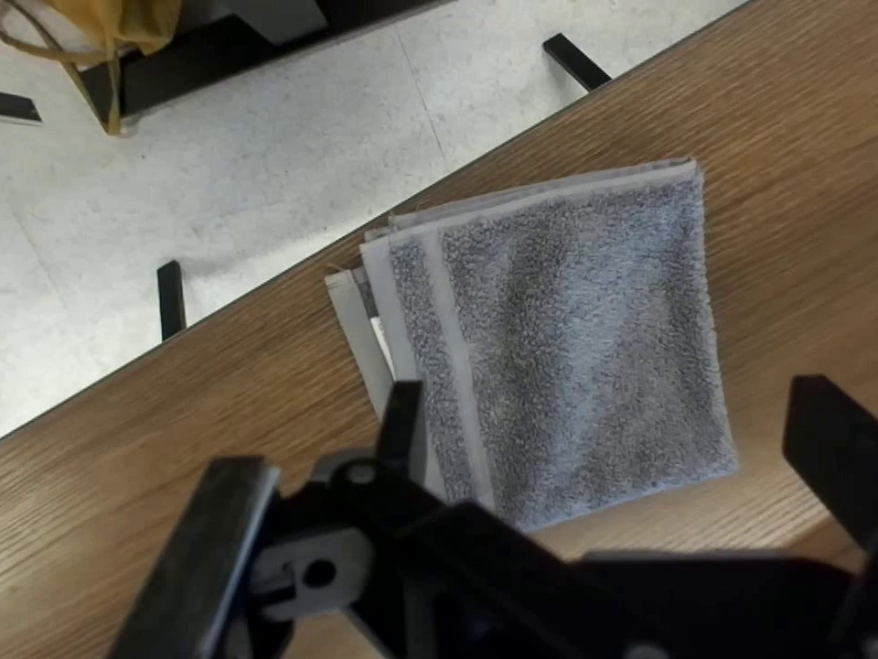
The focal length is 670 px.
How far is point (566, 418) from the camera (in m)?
0.382
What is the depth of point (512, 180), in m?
0.352
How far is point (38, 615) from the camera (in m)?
0.384
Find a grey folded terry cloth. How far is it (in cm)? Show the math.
Position in the image: (578, 348)
Endpoints: (525, 187), (602, 509)
Span in the image = sqrt((602 - 525)^2 + (509 - 187)^2) = 331 px
Real span ≈ 19.3 cm
Depth = focal length * real span / span in the image = 670 * 19.3 / 331 = 39.1 cm
